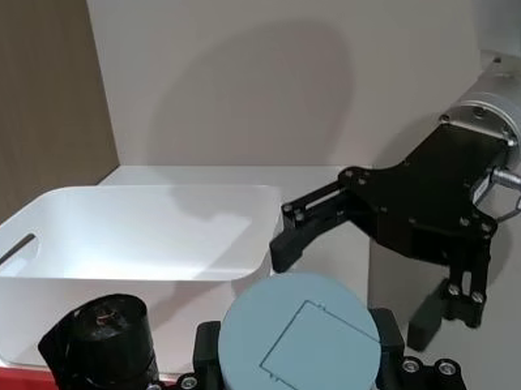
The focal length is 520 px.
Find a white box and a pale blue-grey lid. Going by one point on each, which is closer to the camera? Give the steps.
White box: pixel (182, 247), depth ≈ 64.4 cm
Pale blue-grey lid: pixel (297, 345), depth ≈ 15.8 cm
Compare the depths: 15.8 < 64.4
Closer to the camera: pale blue-grey lid
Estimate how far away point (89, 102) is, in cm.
90.6
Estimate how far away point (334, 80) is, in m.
0.878
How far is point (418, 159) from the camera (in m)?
0.294
